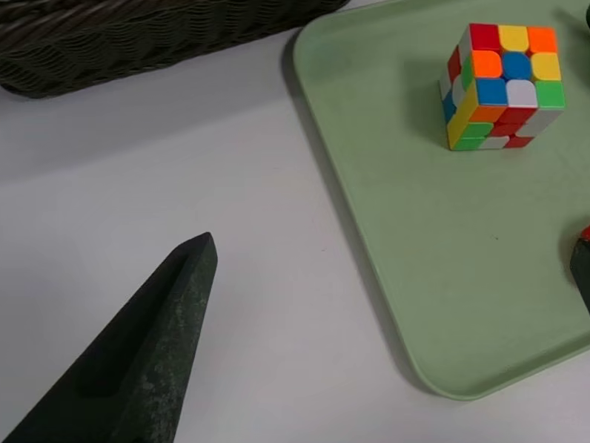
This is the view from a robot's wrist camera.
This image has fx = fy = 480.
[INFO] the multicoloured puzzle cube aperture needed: 8 cm
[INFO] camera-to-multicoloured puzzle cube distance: 28 cm
